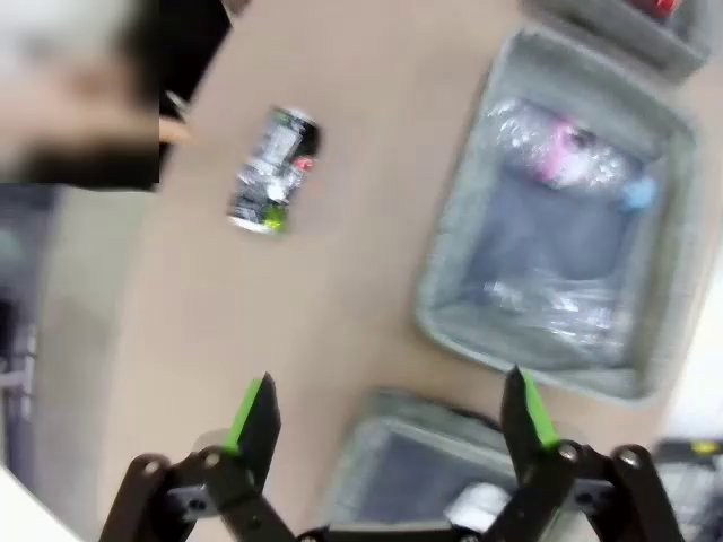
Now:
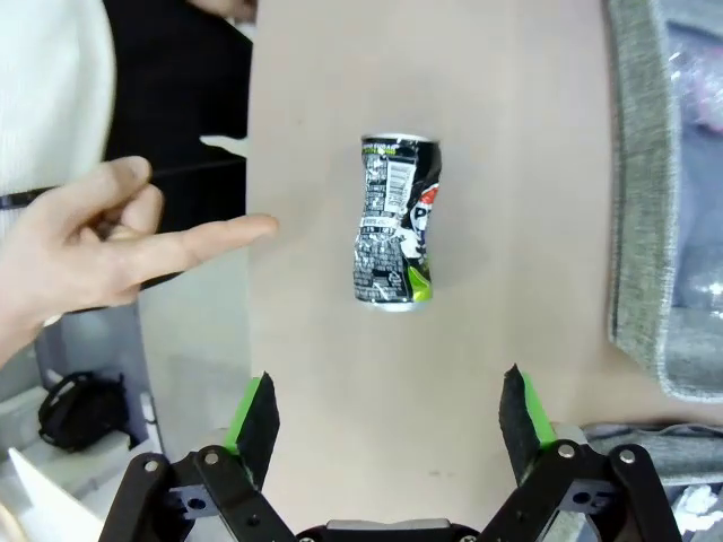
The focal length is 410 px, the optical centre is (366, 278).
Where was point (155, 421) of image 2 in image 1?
[36, 355]
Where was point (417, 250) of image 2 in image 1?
[280, 195]
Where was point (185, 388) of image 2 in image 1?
[70, 332]
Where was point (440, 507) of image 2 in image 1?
hidden
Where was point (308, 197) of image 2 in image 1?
[224, 145]
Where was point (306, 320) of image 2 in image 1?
[189, 233]
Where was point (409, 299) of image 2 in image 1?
[261, 222]
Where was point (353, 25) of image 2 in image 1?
[301, 38]
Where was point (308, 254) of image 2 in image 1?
[208, 185]
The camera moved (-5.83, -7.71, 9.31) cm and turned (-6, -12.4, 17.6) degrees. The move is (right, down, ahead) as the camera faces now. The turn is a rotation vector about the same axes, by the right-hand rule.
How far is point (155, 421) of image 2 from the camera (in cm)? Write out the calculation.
Same point in image 1: (36, 355)
Lens distortion: too large to triangulate
Depth by eye: about 167.1 cm
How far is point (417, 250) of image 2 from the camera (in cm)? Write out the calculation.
Same point in image 1: (280, 195)
Lens distortion: small
Without the rotation = (280, 195) rotated by (6, 12.4, -17.6) degrees = (340, 169)
Disparity in y = 169 - 250 = -81 px
Pixels from centre = 169 - 278 = -109 px
Depth = (focal length * move down - pixels from centre * move ahead) / disparity = (410 * (-7.71) - (-109) * 9.31) / (-81) = (-3161.1 - (-1014.79)) / (-81) = -2146.31 / (-81) = 26.5 cm
